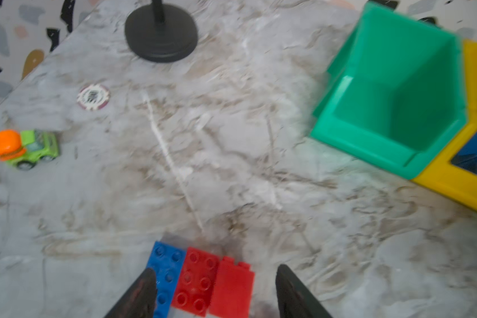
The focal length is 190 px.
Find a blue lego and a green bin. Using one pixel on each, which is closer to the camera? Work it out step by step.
Blue lego: at (166, 258), depth ≈ 17.7 cm
Green bin: at (389, 112), depth ≈ 27.8 cm
Comparison: 17.7 < 27.8
Closer to the camera: blue lego
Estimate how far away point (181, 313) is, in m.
0.18
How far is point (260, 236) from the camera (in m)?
0.21
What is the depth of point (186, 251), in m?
0.18
